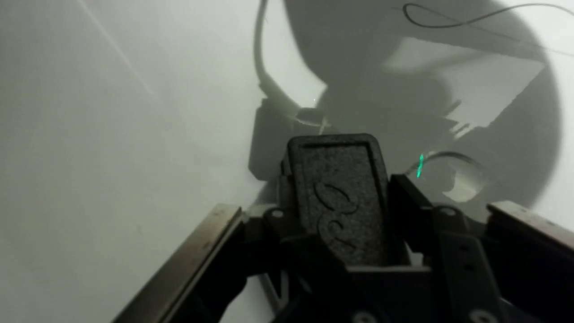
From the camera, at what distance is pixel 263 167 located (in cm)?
23.2

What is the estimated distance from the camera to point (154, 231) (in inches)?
8.86

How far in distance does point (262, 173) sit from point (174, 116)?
80 millimetres

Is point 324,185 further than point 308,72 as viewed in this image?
No

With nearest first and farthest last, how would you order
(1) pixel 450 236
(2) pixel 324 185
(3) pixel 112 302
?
1. (1) pixel 450 236
2. (2) pixel 324 185
3. (3) pixel 112 302

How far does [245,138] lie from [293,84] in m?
0.054

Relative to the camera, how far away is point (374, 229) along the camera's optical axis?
0.149m

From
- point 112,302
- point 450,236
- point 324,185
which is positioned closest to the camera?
point 450,236

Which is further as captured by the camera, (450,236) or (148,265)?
(148,265)

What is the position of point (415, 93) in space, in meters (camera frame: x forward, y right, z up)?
(0.238, 0.093, 0.049)

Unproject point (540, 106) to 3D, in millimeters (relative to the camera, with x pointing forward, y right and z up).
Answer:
(231, 178, 38)

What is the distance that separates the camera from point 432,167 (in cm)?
22.6

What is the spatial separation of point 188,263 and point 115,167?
0.571 ft

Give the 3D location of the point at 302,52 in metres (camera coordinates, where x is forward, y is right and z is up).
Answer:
(0.250, 0.012, 0.083)

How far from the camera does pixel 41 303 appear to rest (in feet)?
0.717

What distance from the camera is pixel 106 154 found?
24.1 cm

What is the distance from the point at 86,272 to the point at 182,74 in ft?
0.508

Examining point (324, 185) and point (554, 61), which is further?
point (554, 61)

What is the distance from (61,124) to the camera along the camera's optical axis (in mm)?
248

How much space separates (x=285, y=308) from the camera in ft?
0.274

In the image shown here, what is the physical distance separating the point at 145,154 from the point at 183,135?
3.0 cm

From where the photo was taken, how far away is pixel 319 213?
152mm

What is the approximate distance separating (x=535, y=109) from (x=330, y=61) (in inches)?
5.82
